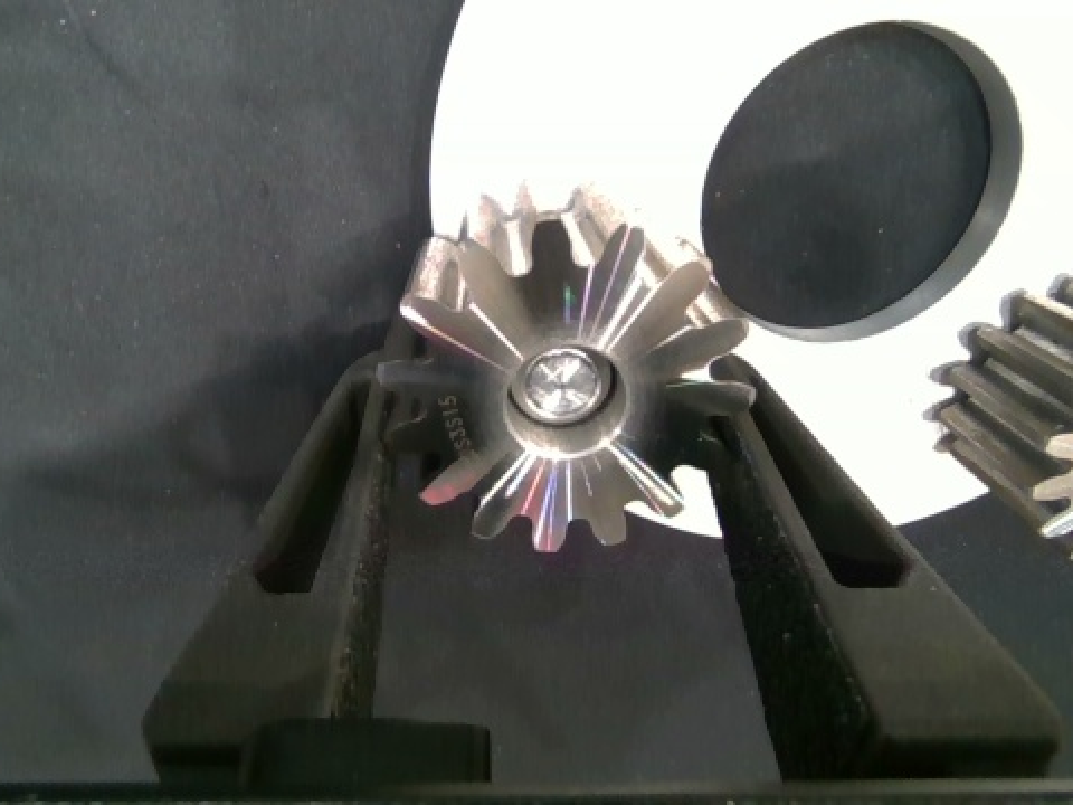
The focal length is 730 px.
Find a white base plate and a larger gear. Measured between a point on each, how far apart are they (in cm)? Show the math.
White base plate: at (691, 135), depth ≈ 11.4 cm
Larger gear: at (568, 401), depth ≈ 10.2 cm
Difference in the image plane ≈ 4.7 cm
Depth difference = 11.4 − 10.2 = 1.2 cm
Straight-line distance = √(difference in the image plane² + depth difference²) = √(4.7² + 1.2²) = 4.9 cm
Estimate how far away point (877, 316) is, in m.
0.129
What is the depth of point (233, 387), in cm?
13.7
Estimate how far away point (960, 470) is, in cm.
14.0
